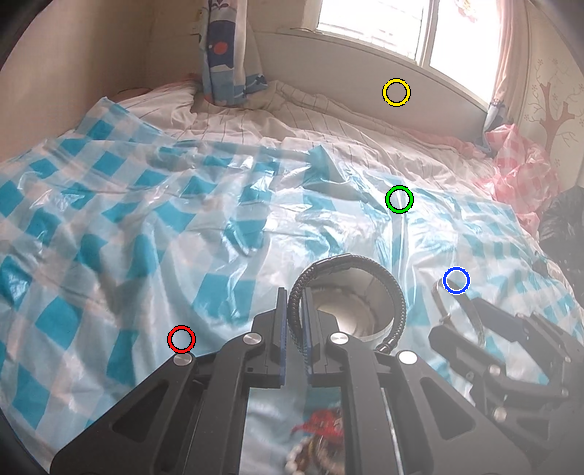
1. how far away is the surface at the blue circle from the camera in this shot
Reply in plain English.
Maybe 26 centimetres.
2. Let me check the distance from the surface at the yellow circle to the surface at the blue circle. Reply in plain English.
100 centimetres
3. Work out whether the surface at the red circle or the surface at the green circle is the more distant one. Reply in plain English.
The surface at the green circle is the farther one.
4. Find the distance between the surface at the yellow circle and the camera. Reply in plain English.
It's 84 centimetres away.
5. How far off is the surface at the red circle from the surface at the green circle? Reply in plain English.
44 centimetres
